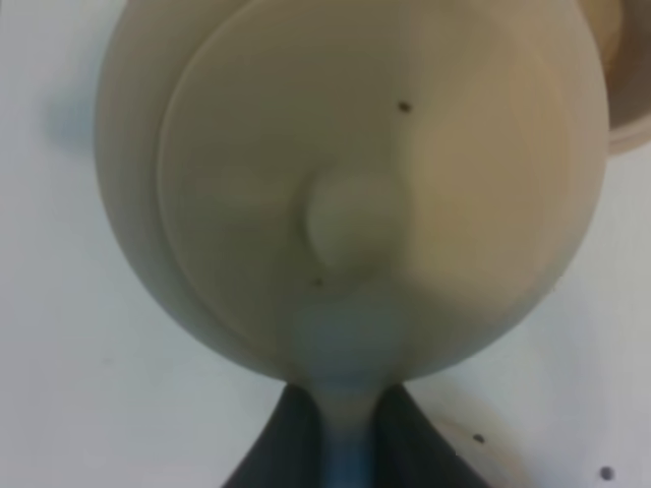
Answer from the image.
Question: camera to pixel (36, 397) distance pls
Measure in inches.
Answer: 14.8 inches

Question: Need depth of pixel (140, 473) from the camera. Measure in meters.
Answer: 0.378 meters

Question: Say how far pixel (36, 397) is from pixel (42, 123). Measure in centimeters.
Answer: 16.6 centimeters

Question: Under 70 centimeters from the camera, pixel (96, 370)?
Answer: Yes

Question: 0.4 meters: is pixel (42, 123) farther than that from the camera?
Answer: No

